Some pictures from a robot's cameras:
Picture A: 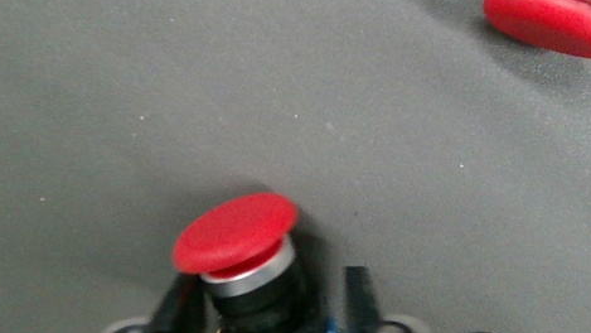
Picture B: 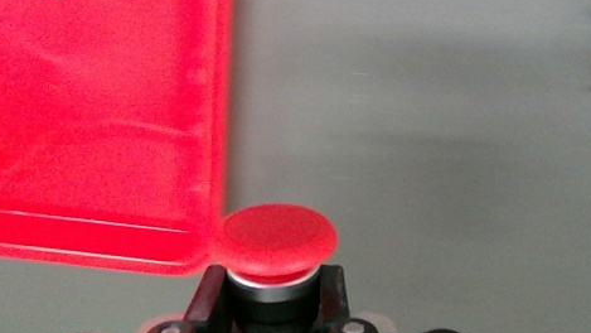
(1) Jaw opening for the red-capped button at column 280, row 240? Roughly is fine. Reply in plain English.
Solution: About 37 millimetres, judging by the image.
